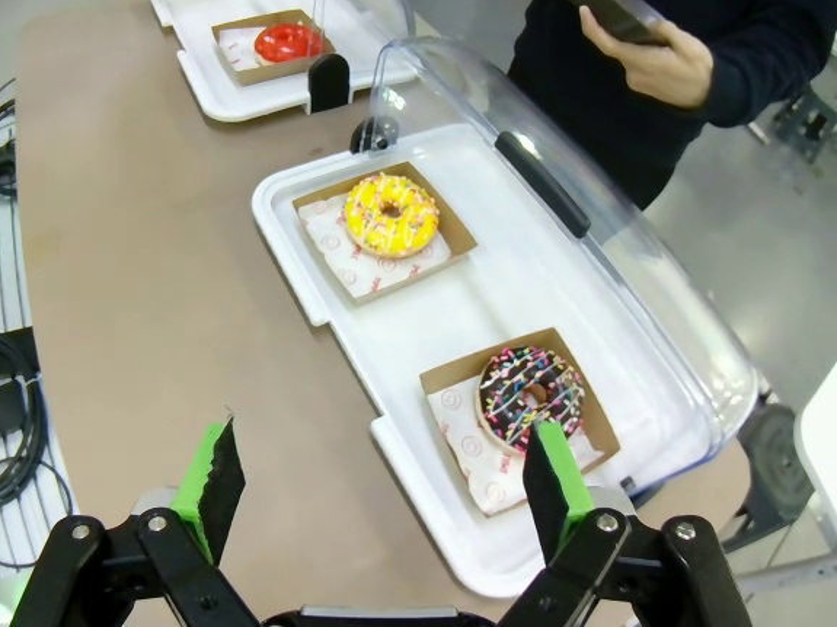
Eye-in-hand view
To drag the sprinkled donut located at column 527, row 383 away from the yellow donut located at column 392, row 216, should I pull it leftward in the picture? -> No
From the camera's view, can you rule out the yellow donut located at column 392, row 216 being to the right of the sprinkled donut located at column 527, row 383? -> Yes
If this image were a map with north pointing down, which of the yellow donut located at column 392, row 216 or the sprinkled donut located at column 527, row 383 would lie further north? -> The sprinkled donut
